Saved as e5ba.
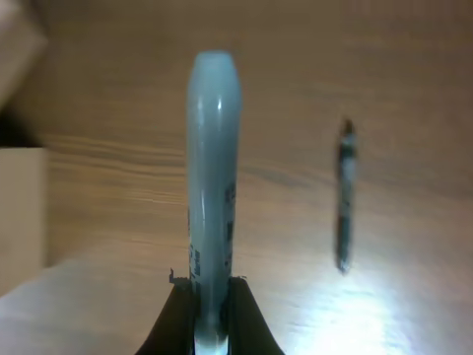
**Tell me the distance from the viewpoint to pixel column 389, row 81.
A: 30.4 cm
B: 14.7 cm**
A

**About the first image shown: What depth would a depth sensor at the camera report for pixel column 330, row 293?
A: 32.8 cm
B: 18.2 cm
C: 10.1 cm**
A

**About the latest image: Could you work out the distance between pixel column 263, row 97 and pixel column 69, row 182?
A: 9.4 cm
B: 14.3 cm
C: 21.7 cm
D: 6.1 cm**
C

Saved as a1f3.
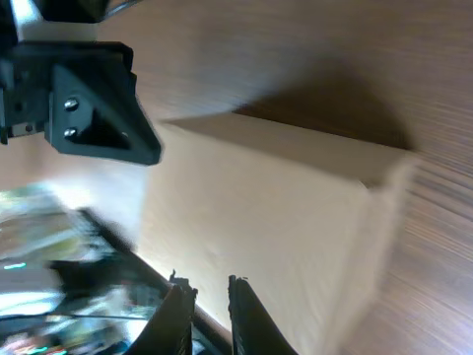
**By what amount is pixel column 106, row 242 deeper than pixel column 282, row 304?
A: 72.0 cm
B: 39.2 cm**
B

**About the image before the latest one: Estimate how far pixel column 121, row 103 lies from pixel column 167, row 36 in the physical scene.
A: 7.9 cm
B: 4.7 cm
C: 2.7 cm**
A

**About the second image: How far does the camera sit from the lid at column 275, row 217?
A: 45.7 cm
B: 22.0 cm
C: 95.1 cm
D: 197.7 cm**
B

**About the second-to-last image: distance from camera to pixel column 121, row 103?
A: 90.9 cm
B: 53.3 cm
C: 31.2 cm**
C

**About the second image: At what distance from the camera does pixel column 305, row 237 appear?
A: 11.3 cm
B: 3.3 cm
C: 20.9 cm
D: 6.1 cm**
C

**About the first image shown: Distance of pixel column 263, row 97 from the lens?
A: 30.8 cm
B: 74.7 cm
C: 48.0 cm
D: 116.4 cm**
A

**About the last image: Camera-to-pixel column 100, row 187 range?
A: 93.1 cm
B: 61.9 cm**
B

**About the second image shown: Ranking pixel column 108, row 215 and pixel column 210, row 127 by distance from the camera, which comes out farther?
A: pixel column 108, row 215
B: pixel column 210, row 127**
A

